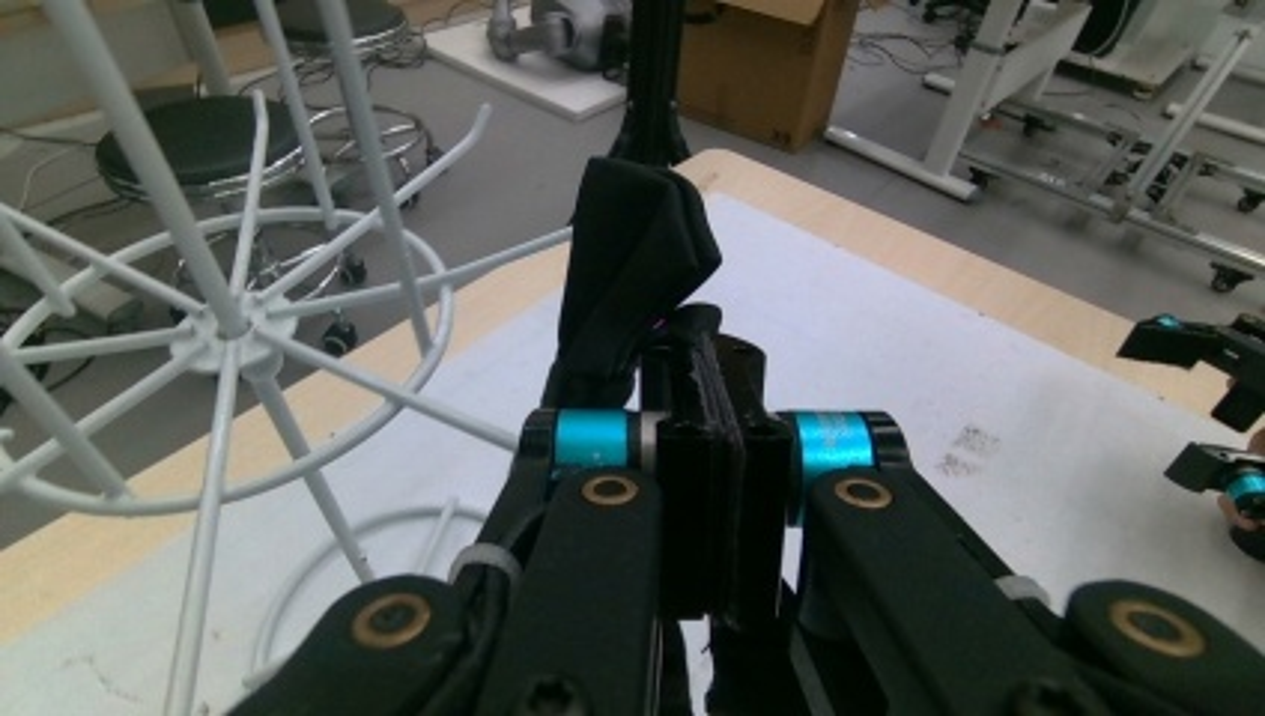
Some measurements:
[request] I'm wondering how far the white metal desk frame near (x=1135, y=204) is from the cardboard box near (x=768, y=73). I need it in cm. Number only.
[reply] 106.6
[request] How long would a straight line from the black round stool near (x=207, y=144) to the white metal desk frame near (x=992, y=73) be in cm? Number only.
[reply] 183.1
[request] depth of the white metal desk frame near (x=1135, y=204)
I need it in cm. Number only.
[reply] 172.5
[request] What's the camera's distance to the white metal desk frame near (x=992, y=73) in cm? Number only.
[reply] 170.7
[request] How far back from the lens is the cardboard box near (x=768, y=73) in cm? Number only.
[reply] 193.7
